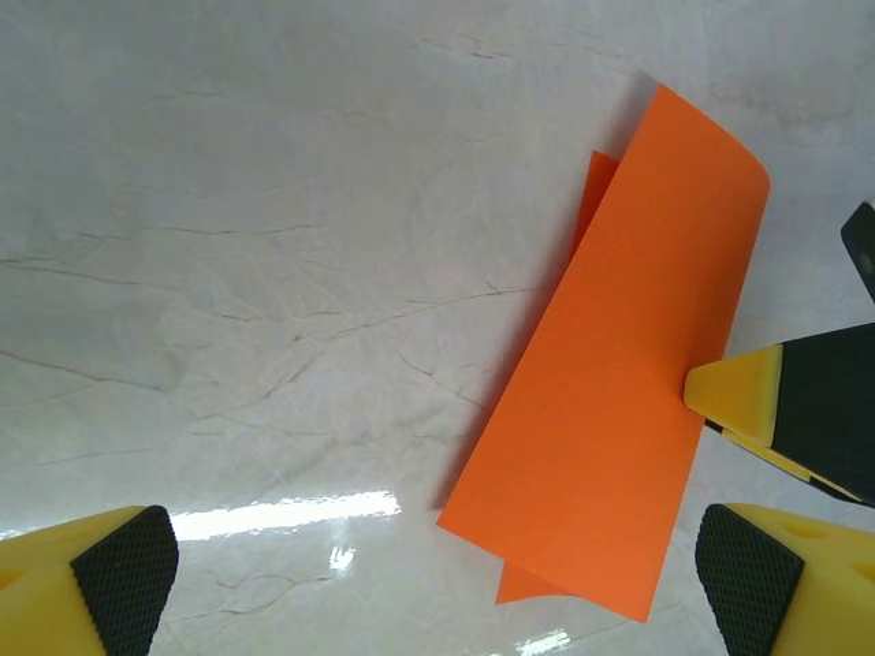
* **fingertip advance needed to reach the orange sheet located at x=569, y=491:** 0.09 m
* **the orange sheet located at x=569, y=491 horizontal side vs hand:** Right
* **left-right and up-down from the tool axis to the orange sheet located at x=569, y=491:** Right: 0.05 m and down: 0.07 m
